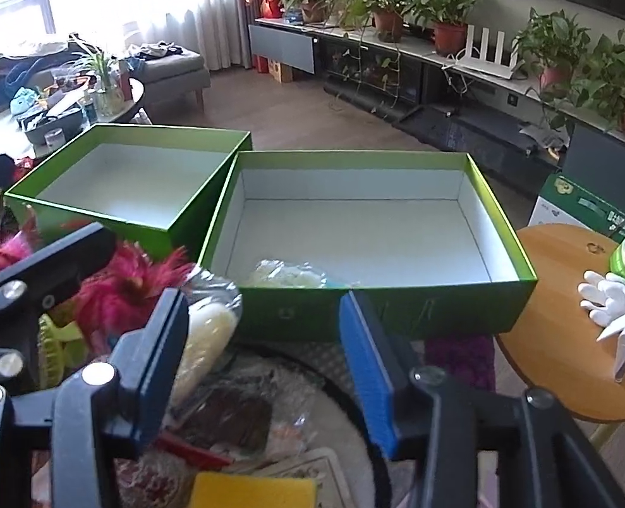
Is the spot at pixel <160, 36> nearer the camera than the spot at pixel <396, 329> is? Write 1 for yes and 0 for no.
=> 0
distance camera the spot at pixel <581, 67>
No need to be exact. Spell it out.
=> Thirty-seven inches.
How far apart are the spot at pixel <396, 329> and the spot at pixel <581, 67> in real space, point to point? No need to be exact. Spell it out.
=> Forty-nine inches.
